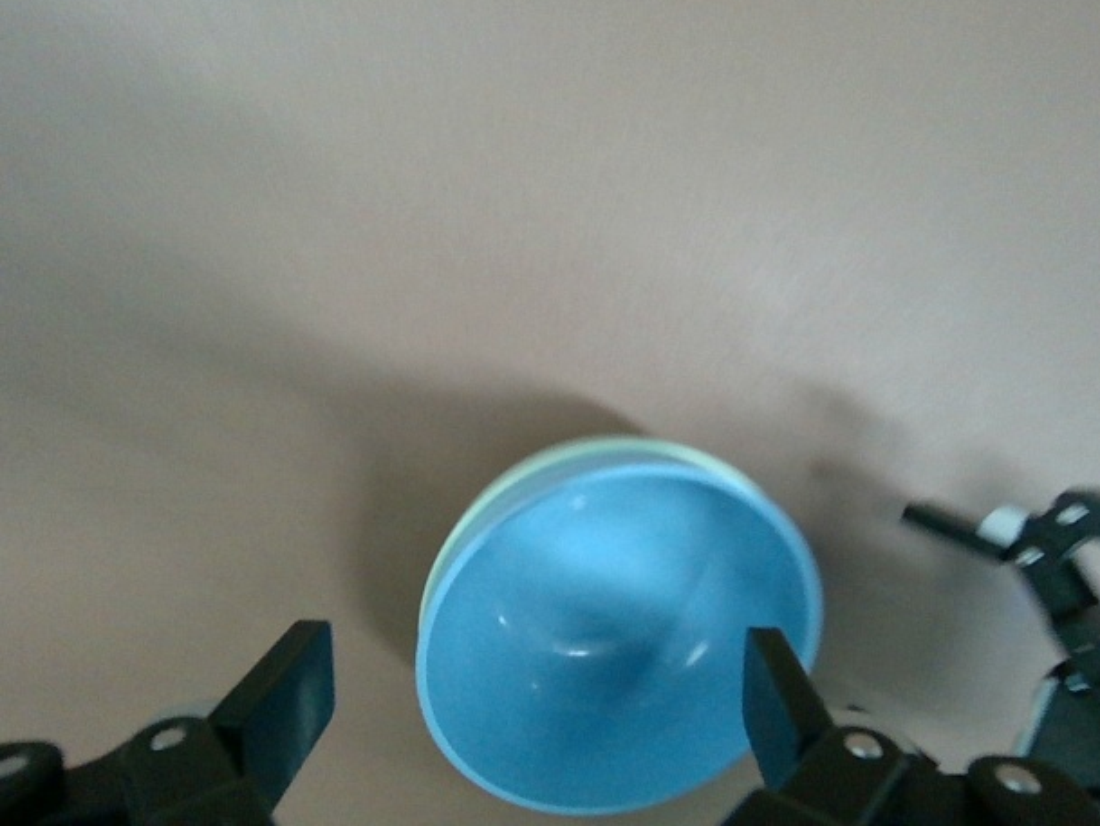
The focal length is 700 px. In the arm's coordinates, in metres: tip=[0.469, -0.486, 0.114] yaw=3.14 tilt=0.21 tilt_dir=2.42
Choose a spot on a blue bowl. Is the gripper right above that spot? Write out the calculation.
Blue bowl: pixel (600, 586)
Spot straight below the gripper: (510, 491)
Gap right in the image ~ 0.034 m
Gap up in the image ~ -0.039 m
Image right, in the arm's axes = (cos(yaw), sin(yaw)) = (cos(3.14), sin(3.14)) = (-1.000, 0.002)
Image up, in the arm's axes = (-sin(yaw), cos(yaw)) = (-0.002, -1.000)
Move = gap right * image right + gap up * image up = 0.034 * (-1.000, 0.002) + (-0.039) * (-0.002, -1.000) = (-0.034, 0.039) m
Goal = tip + move = (0.469, -0.486) + (-0.034, 0.039) = (0.435, -0.447) m
Length of the move = sqrt((-0.034)**2 + 0.039**2) = 0.052 m
Lined up (within 0.02 m)? 0.052 >= 0.02, so no
